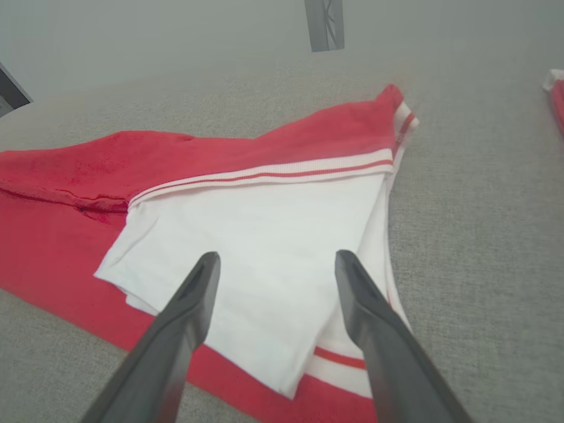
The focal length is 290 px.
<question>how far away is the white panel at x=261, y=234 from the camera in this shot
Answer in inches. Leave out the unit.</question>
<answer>6.2</answer>
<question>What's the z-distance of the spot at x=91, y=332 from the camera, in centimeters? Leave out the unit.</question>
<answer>15.7</answer>
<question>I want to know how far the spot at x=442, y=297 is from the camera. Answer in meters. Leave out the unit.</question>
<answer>0.129</answer>
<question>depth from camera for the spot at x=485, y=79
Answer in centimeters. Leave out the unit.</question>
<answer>23.3</answer>
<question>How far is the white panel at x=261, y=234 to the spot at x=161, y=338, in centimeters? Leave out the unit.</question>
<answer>9.3</answer>
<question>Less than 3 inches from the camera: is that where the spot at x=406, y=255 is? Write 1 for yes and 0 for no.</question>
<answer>0</answer>
